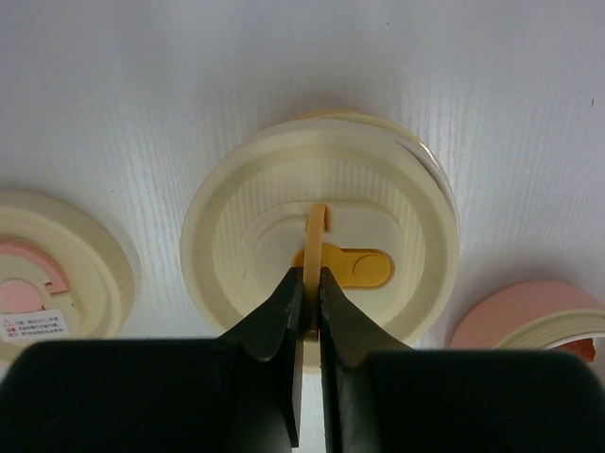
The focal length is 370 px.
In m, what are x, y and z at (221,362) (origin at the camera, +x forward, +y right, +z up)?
(0.033, -0.008, -0.012)

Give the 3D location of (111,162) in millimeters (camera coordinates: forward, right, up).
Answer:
(203, -109, 36)

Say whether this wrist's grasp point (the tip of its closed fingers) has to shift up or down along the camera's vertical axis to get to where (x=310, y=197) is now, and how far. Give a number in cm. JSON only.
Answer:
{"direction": "up", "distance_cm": 3.0}

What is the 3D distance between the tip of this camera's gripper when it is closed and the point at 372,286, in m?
0.028

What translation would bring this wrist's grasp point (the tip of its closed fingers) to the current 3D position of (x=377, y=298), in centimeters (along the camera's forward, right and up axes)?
(0.9, 2.9, -1.2)

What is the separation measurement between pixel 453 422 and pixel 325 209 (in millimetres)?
114

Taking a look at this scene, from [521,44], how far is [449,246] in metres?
0.122

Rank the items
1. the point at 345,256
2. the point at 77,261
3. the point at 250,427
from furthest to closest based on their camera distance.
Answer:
the point at 77,261
the point at 345,256
the point at 250,427

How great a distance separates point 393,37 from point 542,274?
18.5cm

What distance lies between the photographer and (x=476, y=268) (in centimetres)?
24.4

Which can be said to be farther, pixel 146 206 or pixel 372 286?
pixel 146 206

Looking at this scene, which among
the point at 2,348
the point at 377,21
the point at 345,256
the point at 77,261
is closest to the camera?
the point at 345,256

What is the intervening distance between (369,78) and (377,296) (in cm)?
11.3

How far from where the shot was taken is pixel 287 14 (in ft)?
0.586

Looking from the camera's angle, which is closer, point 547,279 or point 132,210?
point 132,210

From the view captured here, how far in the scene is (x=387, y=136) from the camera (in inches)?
5.31

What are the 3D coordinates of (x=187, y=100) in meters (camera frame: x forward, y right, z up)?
(0.192, -0.063, 0.066)

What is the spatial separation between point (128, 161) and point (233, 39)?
88 mm

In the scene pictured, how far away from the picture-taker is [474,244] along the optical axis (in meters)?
0.237

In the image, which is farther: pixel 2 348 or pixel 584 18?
pixel 2 348

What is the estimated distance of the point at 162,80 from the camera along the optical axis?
18.7cm

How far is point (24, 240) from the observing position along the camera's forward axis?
20.3 cm

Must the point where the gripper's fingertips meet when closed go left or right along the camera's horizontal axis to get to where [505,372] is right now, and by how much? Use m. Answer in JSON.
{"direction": "right", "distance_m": 0.016}

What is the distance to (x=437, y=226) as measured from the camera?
5.84 inches

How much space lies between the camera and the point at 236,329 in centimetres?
8.4

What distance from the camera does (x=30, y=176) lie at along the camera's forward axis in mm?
203

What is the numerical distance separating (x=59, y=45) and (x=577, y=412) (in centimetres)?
23.1
